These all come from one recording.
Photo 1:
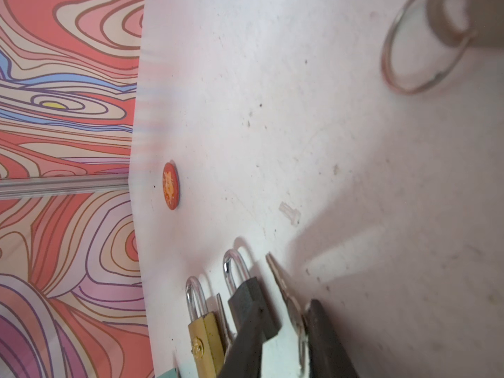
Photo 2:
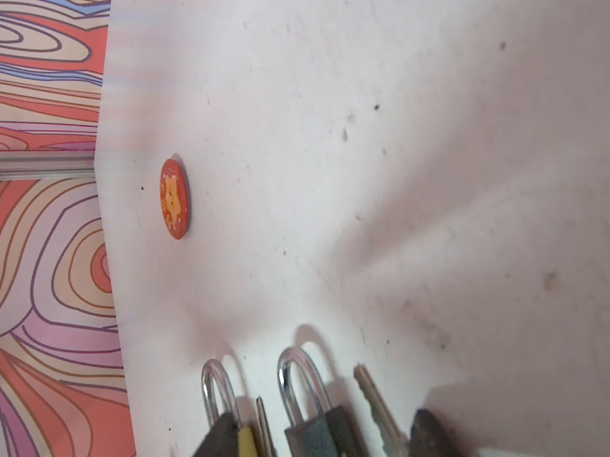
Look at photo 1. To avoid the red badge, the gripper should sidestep right.
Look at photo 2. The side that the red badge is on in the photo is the left.
